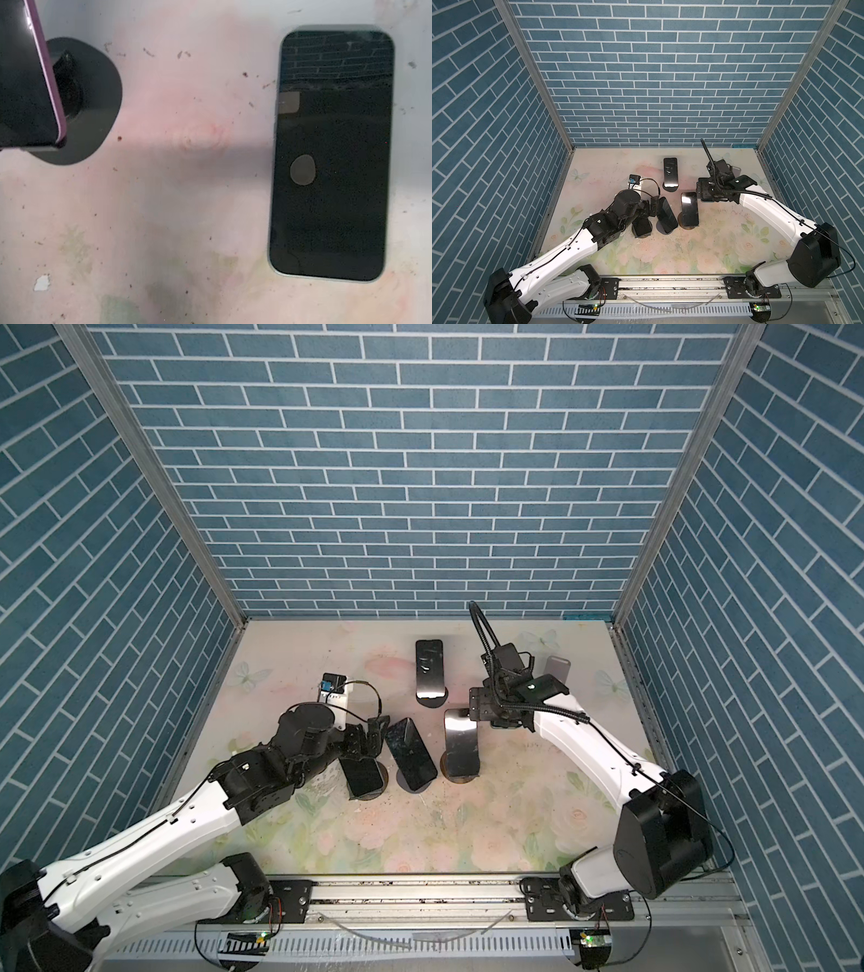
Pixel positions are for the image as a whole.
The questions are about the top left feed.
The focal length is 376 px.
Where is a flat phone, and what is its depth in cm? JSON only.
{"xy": [332, 154], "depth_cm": 23.5}
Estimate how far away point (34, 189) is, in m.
0.263
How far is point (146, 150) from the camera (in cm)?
25.6
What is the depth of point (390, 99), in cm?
23.2
